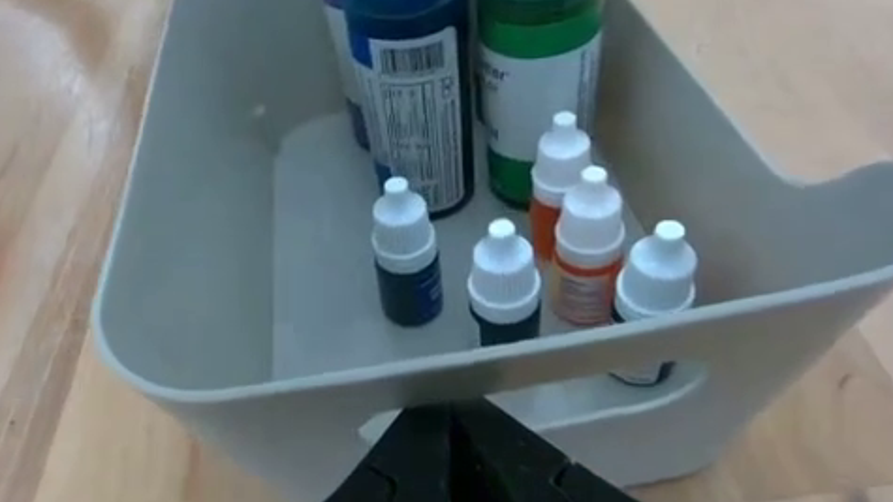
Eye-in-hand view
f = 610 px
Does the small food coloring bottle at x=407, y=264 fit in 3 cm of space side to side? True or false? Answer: True
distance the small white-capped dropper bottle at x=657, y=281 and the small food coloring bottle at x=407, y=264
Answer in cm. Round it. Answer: 6
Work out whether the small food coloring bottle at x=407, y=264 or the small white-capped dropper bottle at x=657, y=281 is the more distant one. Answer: small food coloring bottle
